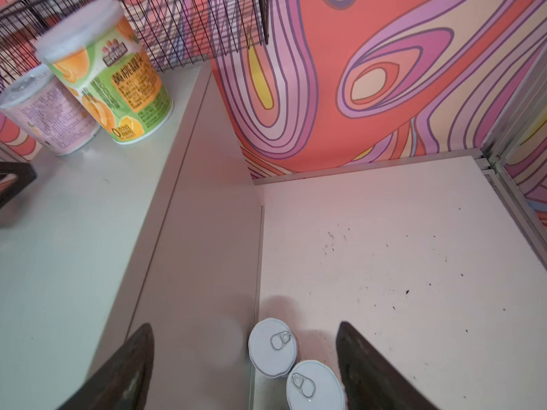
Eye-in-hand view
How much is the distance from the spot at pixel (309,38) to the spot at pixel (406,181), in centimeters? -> roughly 34.7 cm
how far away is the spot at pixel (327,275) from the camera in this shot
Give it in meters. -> roughly 0.465 m
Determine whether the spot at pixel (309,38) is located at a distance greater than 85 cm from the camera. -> no
